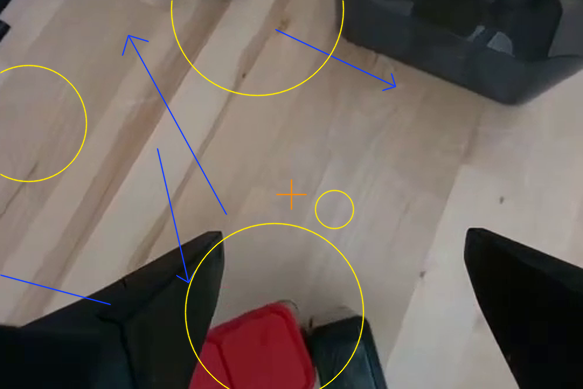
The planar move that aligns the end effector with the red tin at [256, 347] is 3.5cm to the left and 8.5cm down.
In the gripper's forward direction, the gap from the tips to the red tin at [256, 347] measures 5.0cm.
